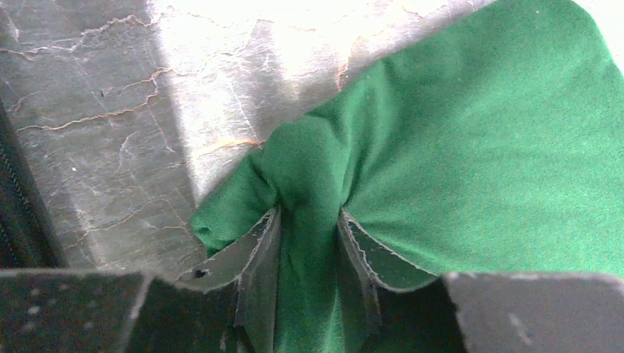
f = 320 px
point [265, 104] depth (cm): 16.3
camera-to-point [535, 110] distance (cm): 18.3
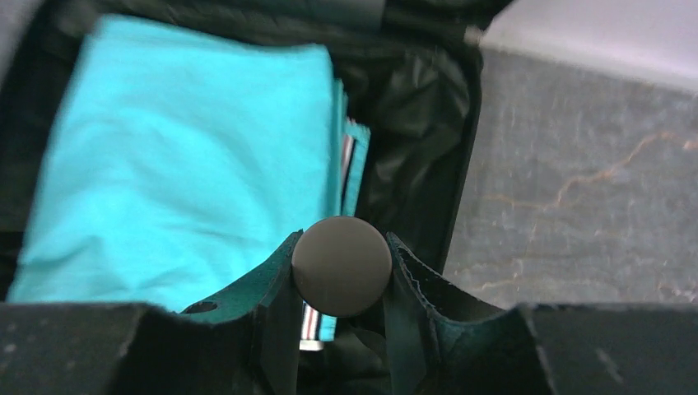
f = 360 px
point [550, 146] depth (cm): 40.0
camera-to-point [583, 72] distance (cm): 41.2
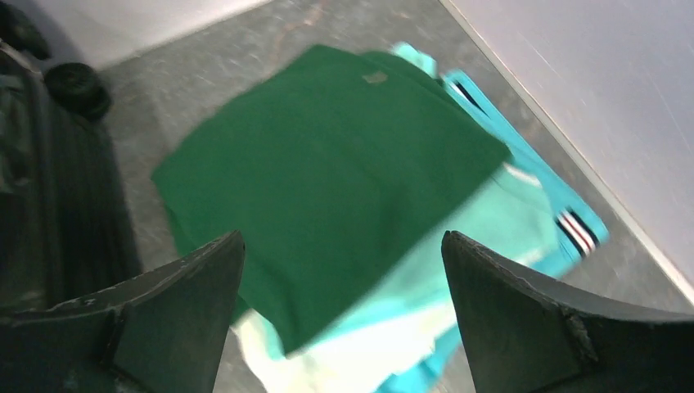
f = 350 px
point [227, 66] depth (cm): 42.2
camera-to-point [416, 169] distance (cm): 26.2
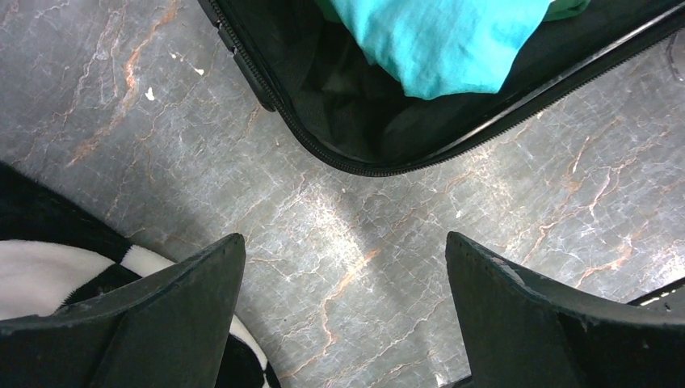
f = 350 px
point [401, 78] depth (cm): 20.1
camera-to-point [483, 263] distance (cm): 10.6
